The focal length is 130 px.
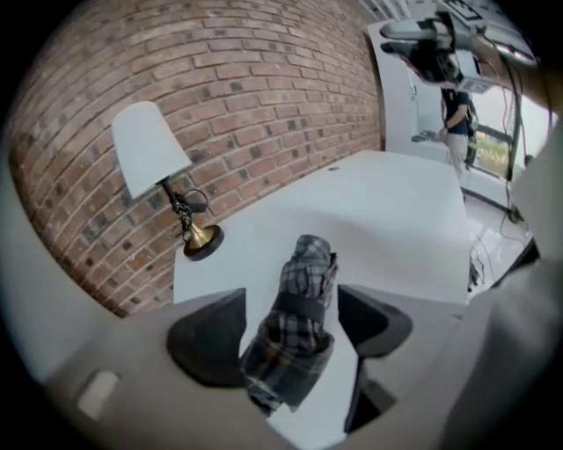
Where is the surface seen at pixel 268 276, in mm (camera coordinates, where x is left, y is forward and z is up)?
(34, 235, -100)

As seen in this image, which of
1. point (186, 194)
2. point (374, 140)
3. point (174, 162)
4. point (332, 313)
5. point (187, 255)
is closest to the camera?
point (332, 313)

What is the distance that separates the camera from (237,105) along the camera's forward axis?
32.4 centimetres

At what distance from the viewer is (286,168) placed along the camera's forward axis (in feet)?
1.738

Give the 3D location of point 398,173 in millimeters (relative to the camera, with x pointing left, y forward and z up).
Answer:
(-451, 430, 201)

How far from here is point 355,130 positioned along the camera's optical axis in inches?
28.75

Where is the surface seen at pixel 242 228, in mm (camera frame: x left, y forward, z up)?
(132, 377, -15)

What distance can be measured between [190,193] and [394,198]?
604mm

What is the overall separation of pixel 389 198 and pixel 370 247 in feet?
0.665

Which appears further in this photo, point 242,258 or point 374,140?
point 374,140

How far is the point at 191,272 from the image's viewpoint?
10.77 inches

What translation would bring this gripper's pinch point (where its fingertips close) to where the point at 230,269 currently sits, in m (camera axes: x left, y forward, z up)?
(0.129, 0.154, -0.047)

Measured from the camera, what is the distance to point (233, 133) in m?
0.358

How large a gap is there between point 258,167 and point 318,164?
0.327 metres

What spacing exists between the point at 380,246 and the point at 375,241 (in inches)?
0.63

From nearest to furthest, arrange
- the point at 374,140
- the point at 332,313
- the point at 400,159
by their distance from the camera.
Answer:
the point at 332,313, the point at 400,159, the point at 374,140

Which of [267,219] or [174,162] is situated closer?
[174,162]

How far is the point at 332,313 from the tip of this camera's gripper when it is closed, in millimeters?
107

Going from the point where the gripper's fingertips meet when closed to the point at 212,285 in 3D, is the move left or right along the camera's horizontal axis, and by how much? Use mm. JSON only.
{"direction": "left", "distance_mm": 163}

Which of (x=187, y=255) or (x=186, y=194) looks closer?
(x=187, y=255)

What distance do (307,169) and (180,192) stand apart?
0.520 m

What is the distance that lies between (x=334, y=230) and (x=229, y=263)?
249 millimetres

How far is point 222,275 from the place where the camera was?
25.5 centimetres

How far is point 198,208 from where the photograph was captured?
320 mm

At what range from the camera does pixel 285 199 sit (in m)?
0.451

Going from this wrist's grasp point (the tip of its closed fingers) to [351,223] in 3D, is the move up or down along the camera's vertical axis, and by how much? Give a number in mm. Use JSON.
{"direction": "up", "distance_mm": 51}

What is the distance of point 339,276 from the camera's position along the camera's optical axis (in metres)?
0.202
